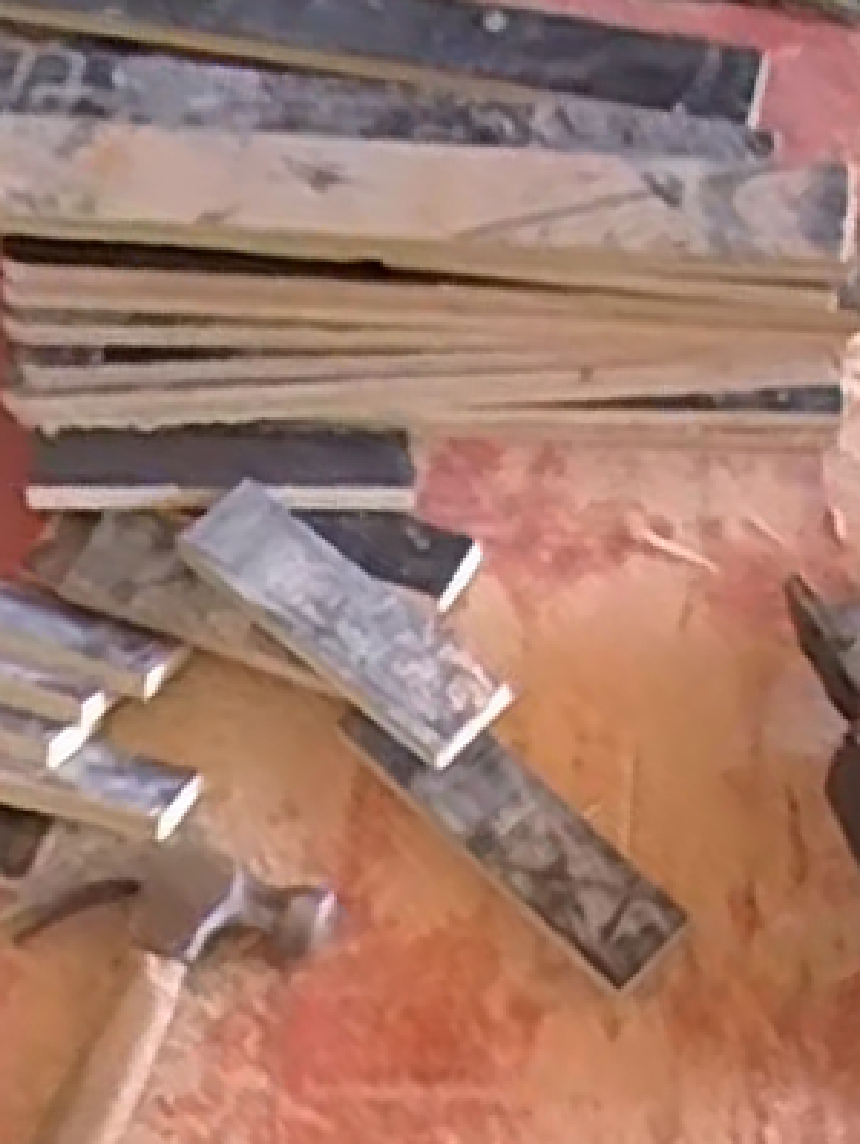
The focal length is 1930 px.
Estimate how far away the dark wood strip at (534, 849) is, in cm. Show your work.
Opposite edges: (348, 711), (641, 979)
Real span: about 17.6 cm
Span in the image = sqrt((641 - 348)^2 + (979 - 711)^2) = 397 px
Distance = focal length * real span / span in the image = 1930 * 17.6 / 397 = 85.6 cm
